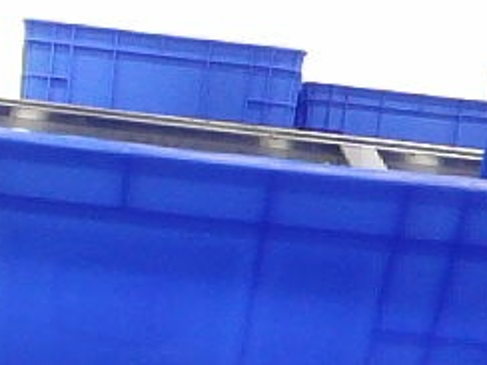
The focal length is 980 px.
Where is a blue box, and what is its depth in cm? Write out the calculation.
Location: (74, 64)
Edge pixels: (24, 58), (298, 90)
Apparent span = √((298 − 24)² + (90 − 58)²) = 276 px
Real span ≈ 41.8 cm
Depth = focal length × real span / apparent span = 980 × 41.8 / 276 = 148.4 cm
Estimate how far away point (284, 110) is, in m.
1.505
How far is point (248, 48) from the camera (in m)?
1.480
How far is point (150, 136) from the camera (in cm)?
114.2
